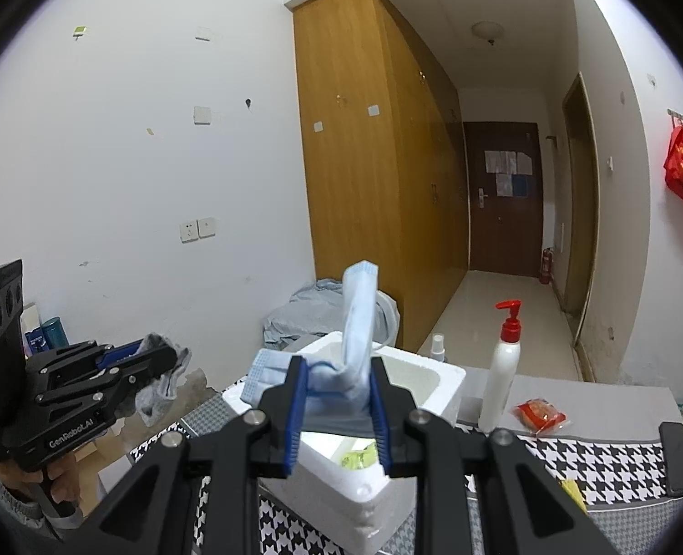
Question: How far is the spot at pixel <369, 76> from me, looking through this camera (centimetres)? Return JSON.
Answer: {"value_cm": 119.9}

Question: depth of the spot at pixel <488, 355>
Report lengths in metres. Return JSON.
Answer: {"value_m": 1.710}

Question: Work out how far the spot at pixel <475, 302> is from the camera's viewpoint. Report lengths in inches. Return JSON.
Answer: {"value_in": 101.7}

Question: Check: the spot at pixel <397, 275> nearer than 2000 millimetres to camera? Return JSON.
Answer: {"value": true}

